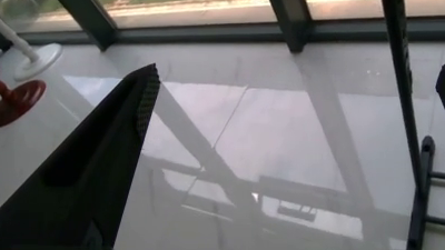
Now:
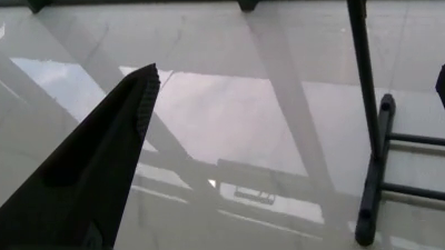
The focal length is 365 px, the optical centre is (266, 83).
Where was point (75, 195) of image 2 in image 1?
on the gripper
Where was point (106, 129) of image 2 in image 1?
on the gripper
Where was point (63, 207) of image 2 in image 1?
on the gripper
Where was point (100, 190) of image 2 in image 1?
on the gripper
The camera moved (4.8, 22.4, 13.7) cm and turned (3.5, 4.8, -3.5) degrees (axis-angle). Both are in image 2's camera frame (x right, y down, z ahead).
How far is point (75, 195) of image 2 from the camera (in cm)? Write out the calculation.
In image 1: it moves with the camera, so can't triangulate
Estimated depth ~ 15.0 cm
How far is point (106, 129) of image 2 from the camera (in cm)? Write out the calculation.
In image 1: it moves with the camera, so can't triangulate
Estimated depth ~ 18.7 cm
